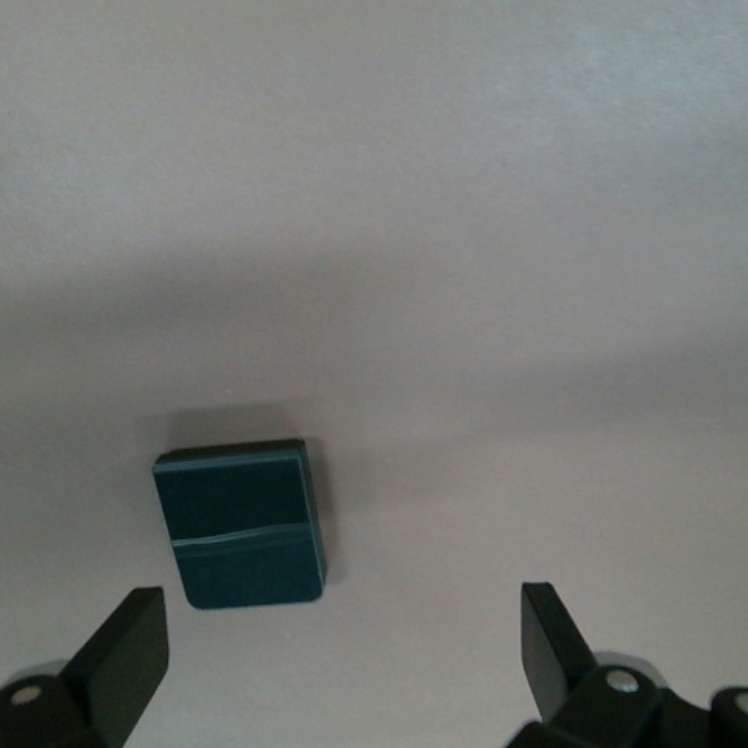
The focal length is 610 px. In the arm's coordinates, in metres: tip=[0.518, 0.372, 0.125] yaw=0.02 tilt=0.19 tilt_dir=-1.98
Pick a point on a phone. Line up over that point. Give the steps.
Phone: at (242, 522)
Going straight down, the gripper lands at: (379, 427)
Error right in the picture ≈ -0.063 m
Error up in the picture ≈ -0.041 m
Picture right, in the arm's axes = (cos(yaw), sin(yaw)) = (cos(0.02), sin(0.02)) = (1.000, 0.020)
Picture up, in the arm's axes = (-sin(yaw), cos(yaw)) = (-0.020, 1.000)
Move = error right × picture right + error up × picture up = -0.063 × (1.000, 0.020) + (-0.041) × (-0.020, 1.000) = (-0.062, -0.042) m
Goal = tip + move = (0.518, 0.372) + (-0.062, -0.042) = (0.456, 0.330) m
Distance to move = √((-0.062)² + (-0.042)²) = 0.075 m
Lined up before the move (within 0.02 m)? 0.075 ≥ 0.02, so no
